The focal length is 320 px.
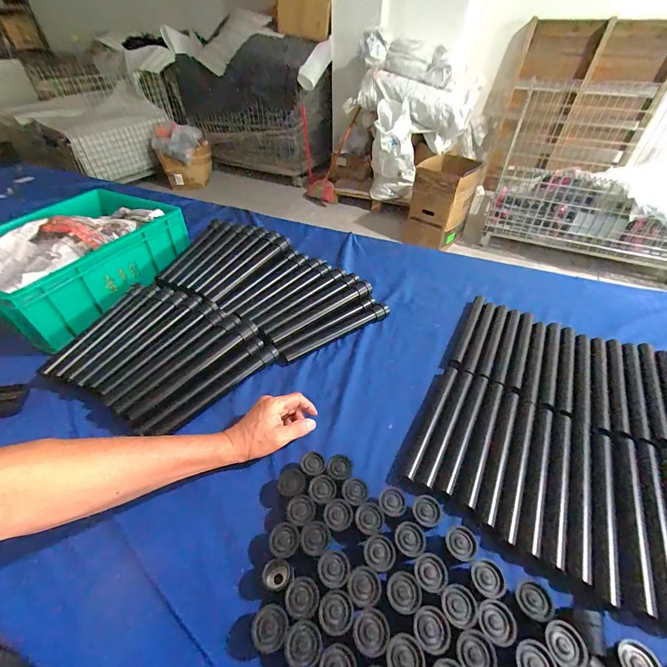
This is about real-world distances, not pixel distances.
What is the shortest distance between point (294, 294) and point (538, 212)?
1.823 metres

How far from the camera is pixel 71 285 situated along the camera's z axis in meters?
0.601

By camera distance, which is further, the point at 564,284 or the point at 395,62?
the point at 395,62

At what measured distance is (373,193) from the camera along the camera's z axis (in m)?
2.455

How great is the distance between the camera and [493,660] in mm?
305

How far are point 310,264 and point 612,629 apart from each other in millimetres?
714

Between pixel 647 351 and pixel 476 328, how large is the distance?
11.19 inches

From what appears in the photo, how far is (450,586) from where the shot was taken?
0.345 m

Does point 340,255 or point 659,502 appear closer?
point 659,502

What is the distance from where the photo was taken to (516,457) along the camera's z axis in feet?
1.491

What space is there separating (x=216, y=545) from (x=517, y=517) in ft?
1.227

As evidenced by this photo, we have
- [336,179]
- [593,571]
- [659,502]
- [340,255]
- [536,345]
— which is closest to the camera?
[593,571]

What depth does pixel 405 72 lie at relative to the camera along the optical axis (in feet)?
7.058

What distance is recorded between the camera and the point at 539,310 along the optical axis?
0.704m

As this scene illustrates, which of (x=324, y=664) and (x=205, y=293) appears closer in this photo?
(x=324, y=664)

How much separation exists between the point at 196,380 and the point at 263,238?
1.254 ft

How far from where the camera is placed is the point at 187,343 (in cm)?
58.6

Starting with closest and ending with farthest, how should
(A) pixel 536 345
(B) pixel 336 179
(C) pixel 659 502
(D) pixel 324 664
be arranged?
(D) pixel 324 664 → (C) pixel 659 502 → (A) pixel 536 345 → (B) pixel 336 179

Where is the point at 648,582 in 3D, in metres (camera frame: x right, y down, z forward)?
(0.338, 0.267, 0.348)

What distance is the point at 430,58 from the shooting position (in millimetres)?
2085

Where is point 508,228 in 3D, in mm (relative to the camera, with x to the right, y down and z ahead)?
(1068, -643, 1981)

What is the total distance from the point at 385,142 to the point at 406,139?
13.2cm

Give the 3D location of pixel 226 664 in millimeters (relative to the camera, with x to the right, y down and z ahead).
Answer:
(-108, 333, 326)
